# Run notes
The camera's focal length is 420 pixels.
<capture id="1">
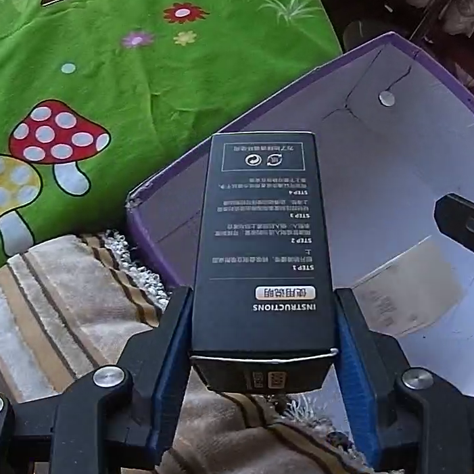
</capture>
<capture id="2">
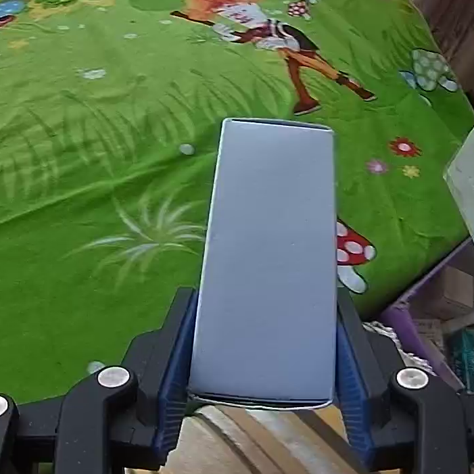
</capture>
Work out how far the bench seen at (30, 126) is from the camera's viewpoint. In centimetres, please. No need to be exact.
30 cm.
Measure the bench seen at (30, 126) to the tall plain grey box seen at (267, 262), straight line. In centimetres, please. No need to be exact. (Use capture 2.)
28 cm.
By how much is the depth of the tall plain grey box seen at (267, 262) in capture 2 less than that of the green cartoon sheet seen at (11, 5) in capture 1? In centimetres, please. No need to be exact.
17 cm.
